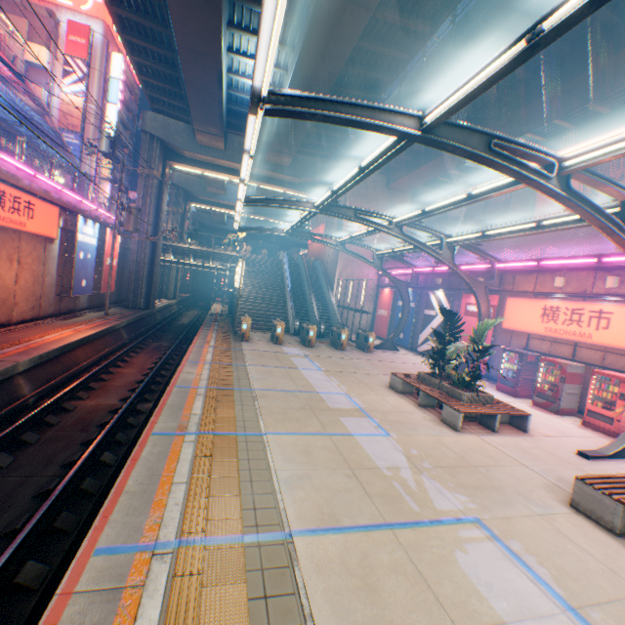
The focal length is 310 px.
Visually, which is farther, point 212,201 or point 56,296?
point 212,201

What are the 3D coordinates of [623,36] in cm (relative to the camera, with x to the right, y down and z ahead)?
(1162, -1030, 1167)

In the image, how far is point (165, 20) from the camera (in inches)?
605

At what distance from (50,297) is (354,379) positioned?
52.0ft

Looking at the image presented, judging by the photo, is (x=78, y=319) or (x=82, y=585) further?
(x=78, y=319)

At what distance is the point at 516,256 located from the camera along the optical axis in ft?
51.8

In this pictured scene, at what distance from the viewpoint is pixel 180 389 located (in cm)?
926

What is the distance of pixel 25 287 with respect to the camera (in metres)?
14.0

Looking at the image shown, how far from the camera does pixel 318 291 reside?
30016 millimetres

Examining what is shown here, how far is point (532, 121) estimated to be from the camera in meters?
16.5

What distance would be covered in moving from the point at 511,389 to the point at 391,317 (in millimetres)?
13286

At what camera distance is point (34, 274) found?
47.5ft

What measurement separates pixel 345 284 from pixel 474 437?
21484 millimetres

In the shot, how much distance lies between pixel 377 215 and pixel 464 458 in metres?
10.00

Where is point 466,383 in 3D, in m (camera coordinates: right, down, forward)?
(5.01, 2.31, 10.18)

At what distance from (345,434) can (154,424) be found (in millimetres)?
4407

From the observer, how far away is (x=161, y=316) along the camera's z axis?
98.0 feet

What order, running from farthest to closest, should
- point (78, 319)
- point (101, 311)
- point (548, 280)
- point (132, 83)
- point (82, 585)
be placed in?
point (132, 83) > point (101, 311) > point (78, 319) > point (548, 280) > point (82, 585)

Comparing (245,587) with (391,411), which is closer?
(245,587)

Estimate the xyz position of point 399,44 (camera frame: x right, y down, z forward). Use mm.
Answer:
(4152, -12733, 14844)

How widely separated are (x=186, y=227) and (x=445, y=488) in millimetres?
41436

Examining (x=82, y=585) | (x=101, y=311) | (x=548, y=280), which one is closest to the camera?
(x=82, y=585)

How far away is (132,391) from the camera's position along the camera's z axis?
11.7 metres
